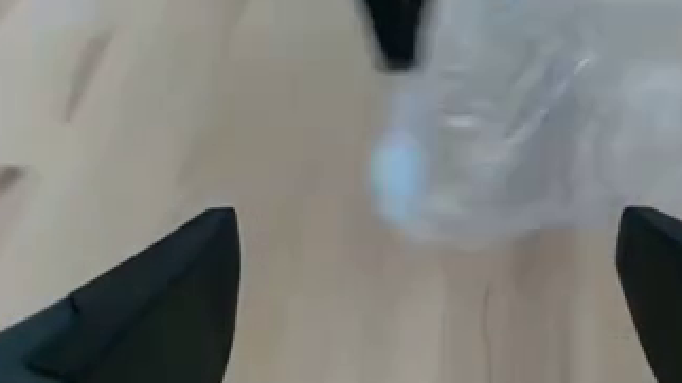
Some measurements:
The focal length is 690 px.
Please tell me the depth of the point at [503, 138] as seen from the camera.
226 mm
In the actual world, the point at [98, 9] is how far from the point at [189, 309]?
206 mm
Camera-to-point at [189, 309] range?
85 mm
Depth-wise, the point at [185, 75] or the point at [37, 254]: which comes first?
the point at [37, 254]
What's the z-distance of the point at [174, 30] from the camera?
252 mm
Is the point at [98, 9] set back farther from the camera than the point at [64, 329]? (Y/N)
Y
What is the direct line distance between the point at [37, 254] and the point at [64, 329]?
153 mm
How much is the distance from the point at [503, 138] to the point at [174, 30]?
126 mm
